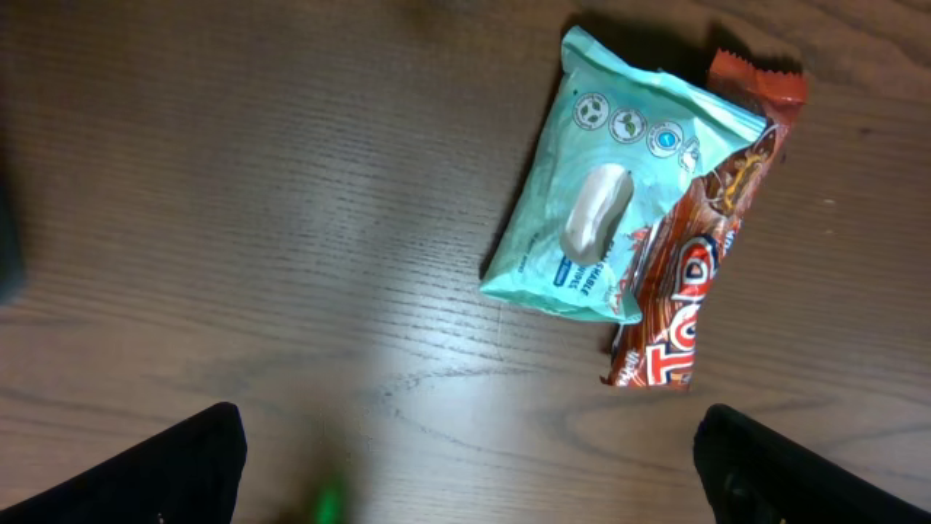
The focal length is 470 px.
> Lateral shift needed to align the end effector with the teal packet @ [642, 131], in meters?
0.066m right
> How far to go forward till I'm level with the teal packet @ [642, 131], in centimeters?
approximately 11.2cm
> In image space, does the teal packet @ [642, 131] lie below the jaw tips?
no
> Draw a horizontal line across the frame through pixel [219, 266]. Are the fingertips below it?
yes
